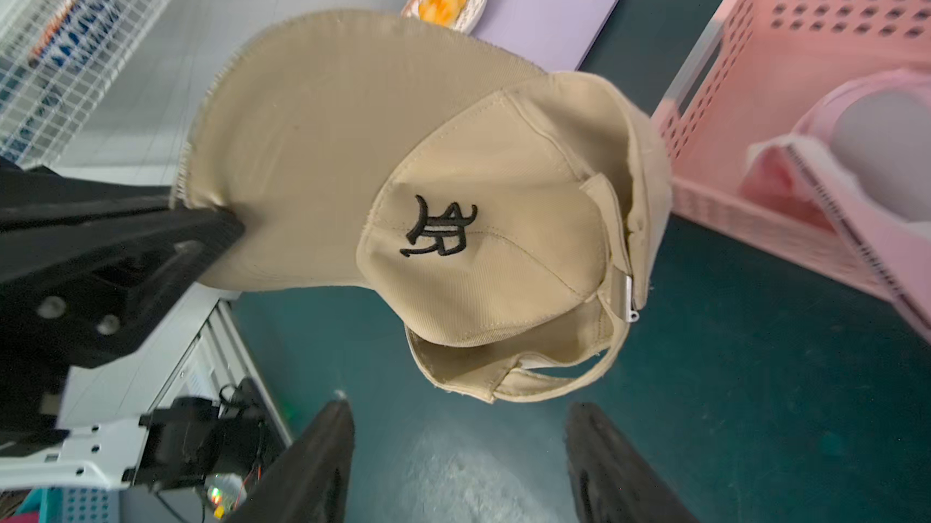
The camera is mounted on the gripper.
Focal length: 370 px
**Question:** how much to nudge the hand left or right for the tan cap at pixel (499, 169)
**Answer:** 2cm right, roughly.

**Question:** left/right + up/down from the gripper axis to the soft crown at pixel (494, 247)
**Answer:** Go 2cm right and 2cm down.

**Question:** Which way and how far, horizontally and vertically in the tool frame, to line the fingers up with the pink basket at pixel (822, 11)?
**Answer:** It's 32cm right and 10cm up.

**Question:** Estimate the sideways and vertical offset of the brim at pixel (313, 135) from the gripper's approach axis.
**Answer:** The gripper should go 6cm left and 5cm up.

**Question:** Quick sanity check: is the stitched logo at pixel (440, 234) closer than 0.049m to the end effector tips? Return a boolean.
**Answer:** False

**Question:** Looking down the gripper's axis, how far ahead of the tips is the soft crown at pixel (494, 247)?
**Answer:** Roughly 12cm ahead of the tips.

